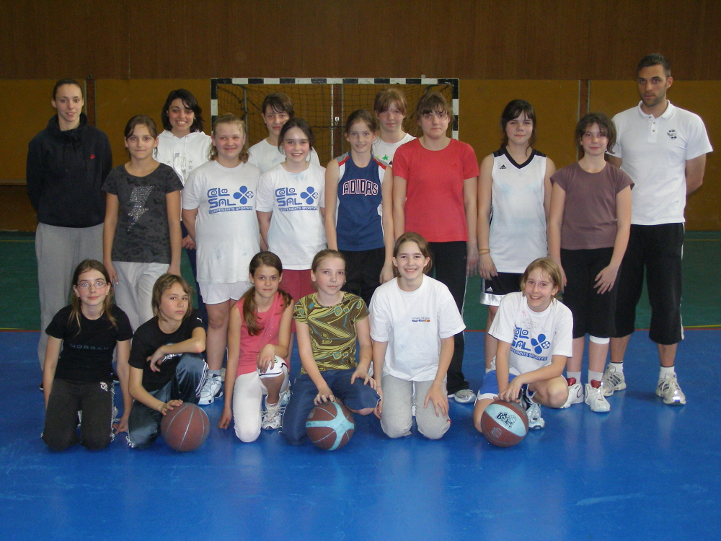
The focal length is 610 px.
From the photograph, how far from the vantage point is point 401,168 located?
13.2 ft

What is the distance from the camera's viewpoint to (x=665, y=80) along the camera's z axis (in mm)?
3990

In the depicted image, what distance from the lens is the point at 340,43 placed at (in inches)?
477

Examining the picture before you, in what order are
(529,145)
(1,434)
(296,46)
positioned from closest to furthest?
(1,434) → (529,145) → (296,46)

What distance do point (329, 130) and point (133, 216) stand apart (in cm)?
829

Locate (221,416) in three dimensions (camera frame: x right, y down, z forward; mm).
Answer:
(-830, 873, 3672)

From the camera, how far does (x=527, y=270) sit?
12.0 ft

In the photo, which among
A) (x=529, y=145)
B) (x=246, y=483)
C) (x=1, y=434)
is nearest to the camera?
(x=246, y=483)

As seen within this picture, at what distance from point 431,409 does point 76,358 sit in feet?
6.77

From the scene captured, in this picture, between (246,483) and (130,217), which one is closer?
(246,483)

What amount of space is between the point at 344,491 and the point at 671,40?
12.7m

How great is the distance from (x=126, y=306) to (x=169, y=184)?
871 mm

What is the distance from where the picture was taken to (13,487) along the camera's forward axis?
113 inches

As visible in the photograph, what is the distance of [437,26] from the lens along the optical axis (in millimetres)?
12148

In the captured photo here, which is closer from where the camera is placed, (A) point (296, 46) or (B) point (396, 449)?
(B) point (396, 449)

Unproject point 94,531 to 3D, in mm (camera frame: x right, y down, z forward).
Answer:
(-1086, 1063, 2504)

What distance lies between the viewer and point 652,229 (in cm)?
403

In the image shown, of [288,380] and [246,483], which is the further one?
[288,380]

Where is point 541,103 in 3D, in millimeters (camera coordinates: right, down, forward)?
(3635, -3346, 12312)

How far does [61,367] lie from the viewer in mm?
3535

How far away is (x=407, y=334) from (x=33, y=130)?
11.1m

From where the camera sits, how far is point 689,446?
10.8 ft

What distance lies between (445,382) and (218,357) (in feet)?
5.26
